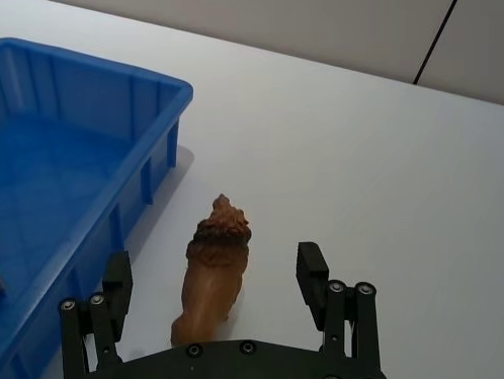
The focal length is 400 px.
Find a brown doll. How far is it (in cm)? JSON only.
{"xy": [217, 251], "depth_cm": 21.1}
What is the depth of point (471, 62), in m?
0.475
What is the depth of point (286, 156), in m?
0.376
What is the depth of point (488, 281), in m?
0.288
